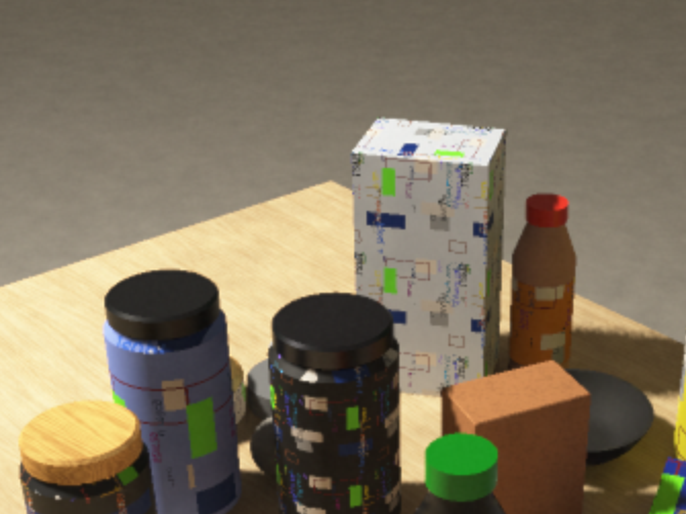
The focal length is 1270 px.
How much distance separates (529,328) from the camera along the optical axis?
905 millimetres

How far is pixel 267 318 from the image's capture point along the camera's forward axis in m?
1.028

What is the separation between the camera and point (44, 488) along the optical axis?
0.649m

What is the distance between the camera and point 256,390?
0.895m

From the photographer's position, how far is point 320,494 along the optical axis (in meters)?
0.742

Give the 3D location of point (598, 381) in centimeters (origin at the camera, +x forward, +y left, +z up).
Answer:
(87.7, -17.9, -8.7)

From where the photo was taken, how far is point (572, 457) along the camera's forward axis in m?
0.744

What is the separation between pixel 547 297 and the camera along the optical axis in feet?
2.921

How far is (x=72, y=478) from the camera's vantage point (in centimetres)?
64.2

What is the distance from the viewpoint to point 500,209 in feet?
2.937
